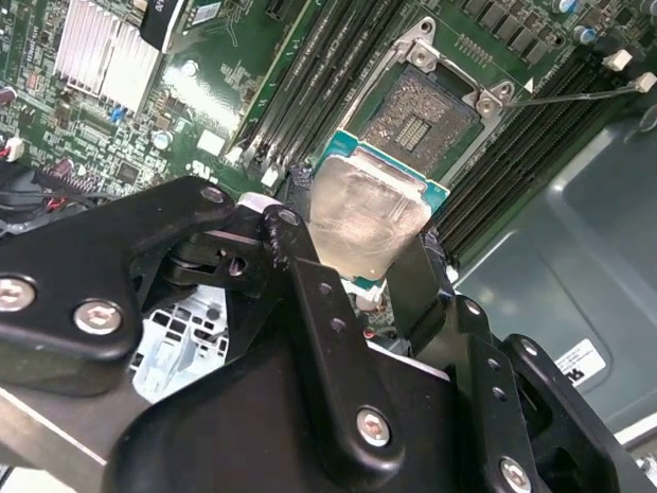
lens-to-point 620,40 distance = 20.0 centimetres.
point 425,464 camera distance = 6.8 centimetres.
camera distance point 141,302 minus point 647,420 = -5.9 centimetres.
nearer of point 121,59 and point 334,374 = Point 334,374.
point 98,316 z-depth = 6.0 centimetres.
